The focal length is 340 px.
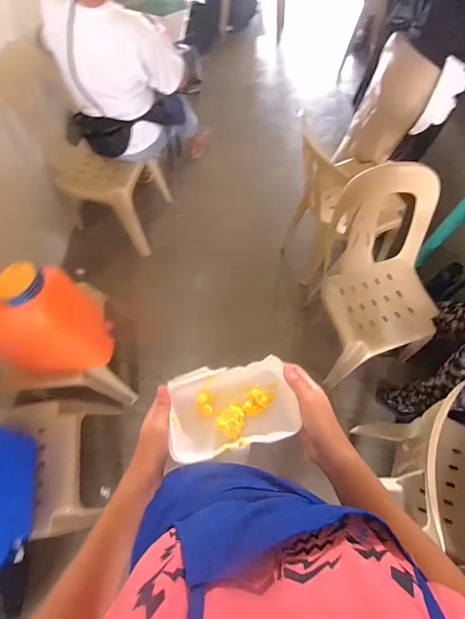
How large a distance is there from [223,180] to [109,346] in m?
1.228

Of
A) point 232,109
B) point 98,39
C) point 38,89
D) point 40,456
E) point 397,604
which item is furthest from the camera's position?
point 232,109

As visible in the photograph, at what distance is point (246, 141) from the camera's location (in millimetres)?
1853

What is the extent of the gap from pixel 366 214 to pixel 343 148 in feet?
1.813

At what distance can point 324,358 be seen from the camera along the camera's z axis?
1.622 m

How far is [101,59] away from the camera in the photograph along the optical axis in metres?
1.167

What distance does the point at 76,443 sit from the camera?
103.6cm

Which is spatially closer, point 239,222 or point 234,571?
point 234,571

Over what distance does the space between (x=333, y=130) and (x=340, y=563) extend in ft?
7.572

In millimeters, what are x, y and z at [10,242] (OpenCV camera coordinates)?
(-928, -280, 1420)

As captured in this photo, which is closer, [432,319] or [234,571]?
[234,571]

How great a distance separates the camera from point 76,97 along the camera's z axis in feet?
4.135

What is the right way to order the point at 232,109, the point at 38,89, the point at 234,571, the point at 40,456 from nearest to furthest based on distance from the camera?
the point at 234,571 → the point at 40,456 → the point at 38,89 → the point at 232,109

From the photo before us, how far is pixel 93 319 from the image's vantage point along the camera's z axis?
3.515 ft

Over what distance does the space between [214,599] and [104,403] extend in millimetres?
1087

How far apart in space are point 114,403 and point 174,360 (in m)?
0.626

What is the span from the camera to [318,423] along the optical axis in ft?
1.390

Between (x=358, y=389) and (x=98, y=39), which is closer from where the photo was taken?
(x=98, y=39)

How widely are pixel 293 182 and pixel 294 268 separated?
1.550 ft

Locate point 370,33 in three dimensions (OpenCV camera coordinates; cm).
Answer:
(80.7, -161.3, 198.2)

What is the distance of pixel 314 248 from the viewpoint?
1.583 meters

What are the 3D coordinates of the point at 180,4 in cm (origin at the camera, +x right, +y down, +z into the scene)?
(-22.7, -134.1, 149.1)

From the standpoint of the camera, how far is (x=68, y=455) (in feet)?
3.327
